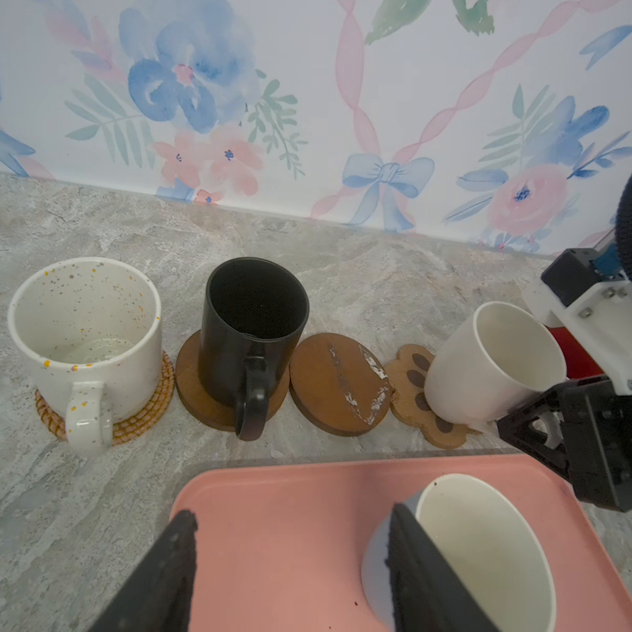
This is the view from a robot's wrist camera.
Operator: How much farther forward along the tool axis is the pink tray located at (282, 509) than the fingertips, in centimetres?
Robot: 12.6
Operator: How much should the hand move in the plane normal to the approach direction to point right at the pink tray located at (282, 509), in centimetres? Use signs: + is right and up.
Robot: -0.4, -16.3
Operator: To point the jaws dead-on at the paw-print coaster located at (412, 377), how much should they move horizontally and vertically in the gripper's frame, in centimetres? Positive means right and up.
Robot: 13.8, -14.1
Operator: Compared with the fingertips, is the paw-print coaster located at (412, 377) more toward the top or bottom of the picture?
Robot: top
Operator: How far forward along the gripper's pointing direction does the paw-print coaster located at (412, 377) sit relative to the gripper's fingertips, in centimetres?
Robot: 26.2
